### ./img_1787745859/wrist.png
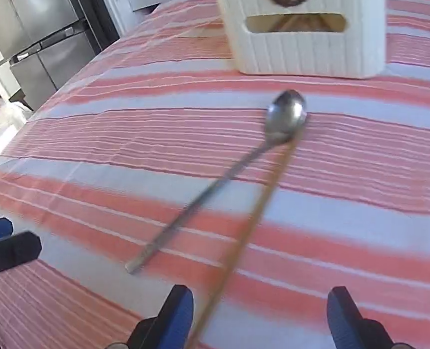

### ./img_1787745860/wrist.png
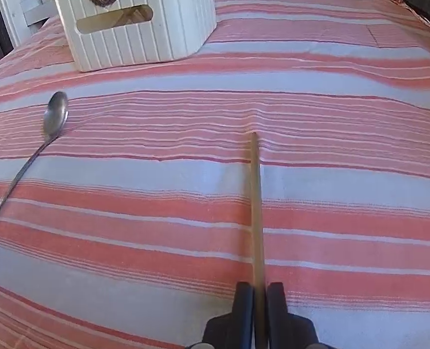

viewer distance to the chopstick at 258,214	15 cm
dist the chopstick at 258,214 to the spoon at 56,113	20 cm
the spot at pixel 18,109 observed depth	31 cm
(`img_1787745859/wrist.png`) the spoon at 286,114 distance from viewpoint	22 cm
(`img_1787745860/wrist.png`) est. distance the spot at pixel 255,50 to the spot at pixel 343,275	24 cm
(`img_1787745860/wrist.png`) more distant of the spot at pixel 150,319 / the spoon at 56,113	The spoon at 56,113
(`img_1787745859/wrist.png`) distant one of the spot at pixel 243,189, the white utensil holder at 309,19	The white utensil holder at 309,19
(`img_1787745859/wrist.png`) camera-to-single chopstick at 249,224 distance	18 cm
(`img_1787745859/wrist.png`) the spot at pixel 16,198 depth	31 cm
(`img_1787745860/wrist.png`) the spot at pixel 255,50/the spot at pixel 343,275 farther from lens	The spot at pixel 255,50
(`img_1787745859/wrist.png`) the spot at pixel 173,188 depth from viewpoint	23 cm
